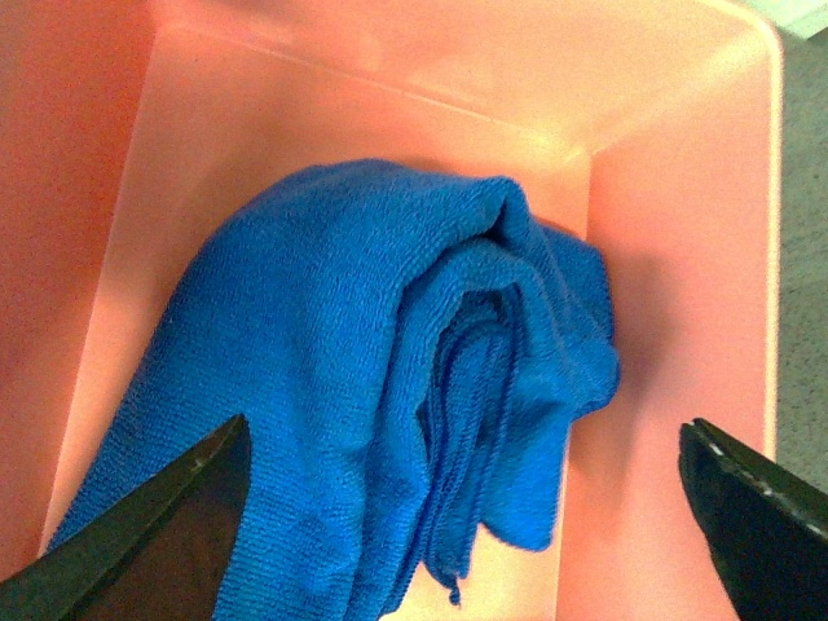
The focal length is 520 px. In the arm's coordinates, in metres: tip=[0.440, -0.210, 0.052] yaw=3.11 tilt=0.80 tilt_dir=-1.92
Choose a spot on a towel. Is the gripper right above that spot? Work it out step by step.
Towel: at (388, 387)
Spot straight below the gripper: (368, 431)
Offset right in the image ≈ 0.006 m
Offset up in the image ≈ 0.014 m
Image right, in the arm's axes = (cos(yaw), sin(yaw)) = (cos(3.11), sin(3.11)) = (-1.000, 0.032)
Image up, in the arm's axes = (-sin(yaw), cos(yaw)) = (-0.032, -1.000)
Move = offset right · image right + offset up · image up = 0.006 · (-1.000, 0.032) + 0.014 · (-0.032, -1.000) = (-0.006, -0.014) m
Goal = tip + move = (0.440, -0.210) + (-0.006, -0.014) = (0.434, -0.224) m
Distance to move = √((-0.006)² + (-0.014)²) = 0.015 m
Lined up (within 0.02 m)? 0.015 < 0.02, so yes
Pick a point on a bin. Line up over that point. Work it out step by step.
Bin: at (673, 311)
Spot straight below the gripper: (368, 431)
Offset right in the image ≈ 0.121 m
Offset up in the image ≈ 0.049 m
Image right, in the arm's axes = (cos(yaw), sin(yaw)) = (cos(3.11), sin(3.11)) = (-1.000, 0.032)
Image up, in the arm's axes = (-sin(yaw), cos(yaw)) = (-0.032, -1.000)
Move = offset right · image right + offset up · image up = 0.121 · (-1.000, 0.032) + 0.049 · (-0.032, -1.000) = (-0.123, -0.045) m
Goal = tip + move = (0.440, -0.210) + (-0.123, -0.045) = (0.317, -0.255) m
Distance to move = √((-0.123)² + (-0.045)²) = 0.131 m
Lined up already (within 0.02 m)? 0.131 ≥ 0.02, so no
